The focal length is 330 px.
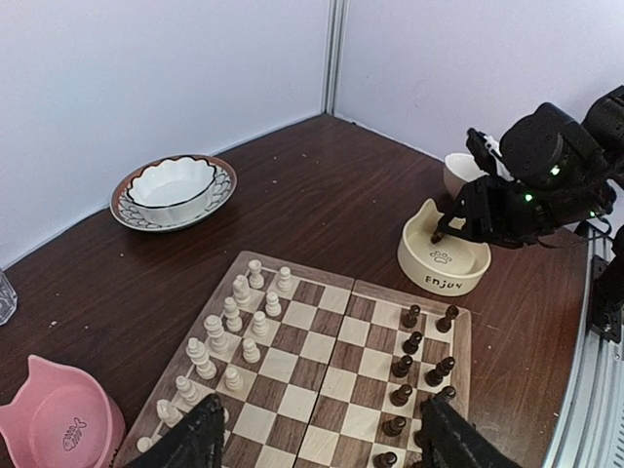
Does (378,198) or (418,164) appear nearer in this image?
(378,198)

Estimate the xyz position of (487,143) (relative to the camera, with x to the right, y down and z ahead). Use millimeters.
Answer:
(197, -119, 345)

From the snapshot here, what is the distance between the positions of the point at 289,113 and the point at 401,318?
60.6 centimetres

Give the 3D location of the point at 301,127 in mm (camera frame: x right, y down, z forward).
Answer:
(-46, -276, 746)

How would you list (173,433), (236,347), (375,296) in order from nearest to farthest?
(173,433) → (236,347) → (375,296)

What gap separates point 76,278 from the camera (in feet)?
1.203

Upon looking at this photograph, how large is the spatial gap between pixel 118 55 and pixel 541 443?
2.512 ft

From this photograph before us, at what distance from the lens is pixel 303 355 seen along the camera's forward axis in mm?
300

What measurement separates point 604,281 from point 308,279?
47.6 centimetres

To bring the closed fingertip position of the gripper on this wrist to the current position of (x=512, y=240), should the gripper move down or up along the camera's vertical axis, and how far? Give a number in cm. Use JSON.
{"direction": "up", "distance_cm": 5.7}

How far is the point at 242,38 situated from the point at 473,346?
25.89 inches

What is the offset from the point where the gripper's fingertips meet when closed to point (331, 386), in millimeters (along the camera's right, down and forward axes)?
(9, 76, 185)

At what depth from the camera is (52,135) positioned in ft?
1.201

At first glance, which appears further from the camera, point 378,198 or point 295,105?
point 295,105

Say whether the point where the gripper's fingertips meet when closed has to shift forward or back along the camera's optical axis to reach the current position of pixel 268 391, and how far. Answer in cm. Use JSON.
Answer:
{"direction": "forward", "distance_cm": 17.7}

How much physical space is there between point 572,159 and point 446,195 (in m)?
0.375

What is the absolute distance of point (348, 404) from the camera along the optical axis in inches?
10.50

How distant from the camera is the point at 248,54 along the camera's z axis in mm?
585

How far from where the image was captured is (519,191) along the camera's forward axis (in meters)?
0.288

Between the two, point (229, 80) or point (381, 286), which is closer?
point (381, 286)

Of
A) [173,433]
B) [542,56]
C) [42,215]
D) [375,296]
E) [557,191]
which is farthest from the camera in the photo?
[542,56]

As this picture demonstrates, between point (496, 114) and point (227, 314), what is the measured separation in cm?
64.8

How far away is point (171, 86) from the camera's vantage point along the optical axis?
496mm

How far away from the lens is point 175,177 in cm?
50.0

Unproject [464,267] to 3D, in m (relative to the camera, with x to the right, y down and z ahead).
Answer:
(0.198, 0.033, 0.423)

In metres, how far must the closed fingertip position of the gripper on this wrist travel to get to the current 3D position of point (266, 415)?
0.192

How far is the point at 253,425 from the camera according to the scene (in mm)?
245
